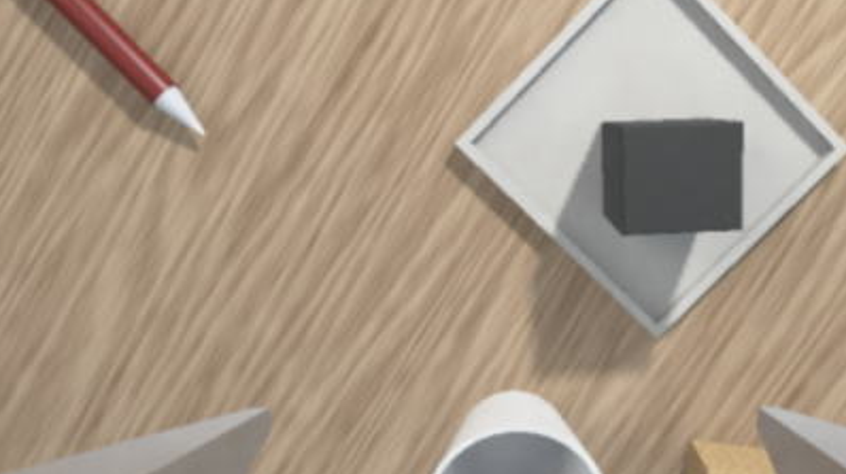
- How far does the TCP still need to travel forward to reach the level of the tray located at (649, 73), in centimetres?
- About 32.8 cm.
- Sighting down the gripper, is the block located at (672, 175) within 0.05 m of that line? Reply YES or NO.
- NO.
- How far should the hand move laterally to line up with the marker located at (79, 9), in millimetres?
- Left by 227 mm.
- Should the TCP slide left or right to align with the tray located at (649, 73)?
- Right.
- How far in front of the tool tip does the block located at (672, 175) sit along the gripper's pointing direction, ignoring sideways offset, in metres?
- About 0.251 m.
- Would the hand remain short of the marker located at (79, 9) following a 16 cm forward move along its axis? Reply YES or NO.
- YES.
